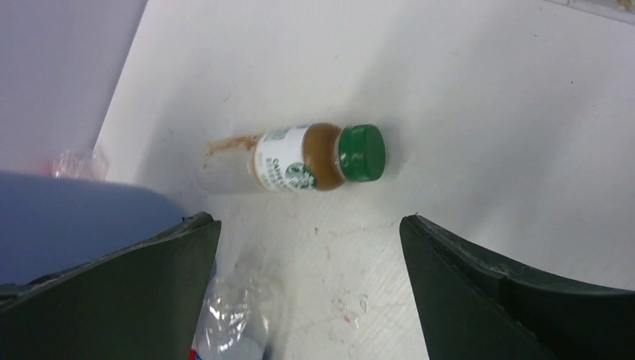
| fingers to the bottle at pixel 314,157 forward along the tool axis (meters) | 0.074 |
